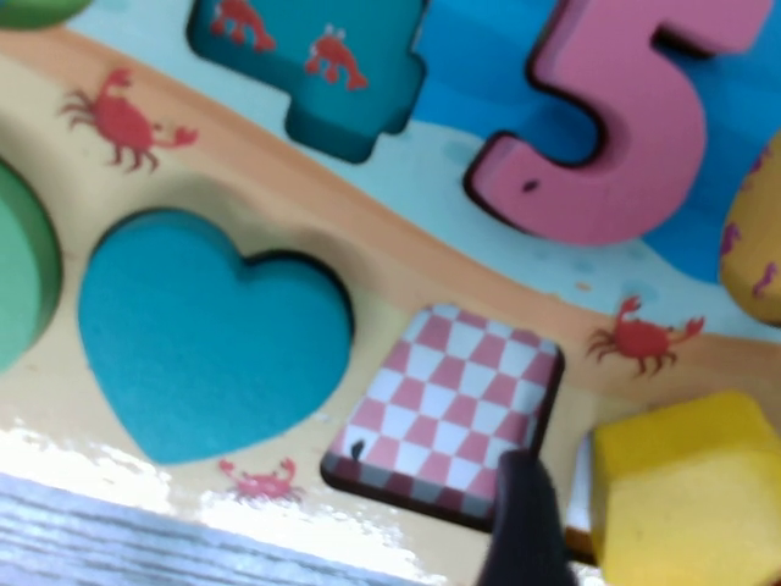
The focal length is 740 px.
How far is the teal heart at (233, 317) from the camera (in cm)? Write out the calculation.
Actual size ≈ 3.3 cm
Opposite edges: (89, 363), (341, 284)
Apparent size = sqrt((341 - 89)^2 + (363 - 284)^2) = 264 px
Depth = focal length * actual size / apparent size = 740 * 3.3 / 264 = 9.2 cm
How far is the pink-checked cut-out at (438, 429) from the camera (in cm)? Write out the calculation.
Actual size ≈ 3.1 cm
Opposite edges: (412, 507), (478, 317)
Apparent size = sqrt((478 - 412)^2 + (507 - 317)^2) = 201 px
Depth = focal length * actual size / apparent size = 740 * 3.1 / 201 = 11.4 cm
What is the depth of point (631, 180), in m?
0.090
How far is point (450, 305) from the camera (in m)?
0.100
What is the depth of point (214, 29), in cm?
8.9
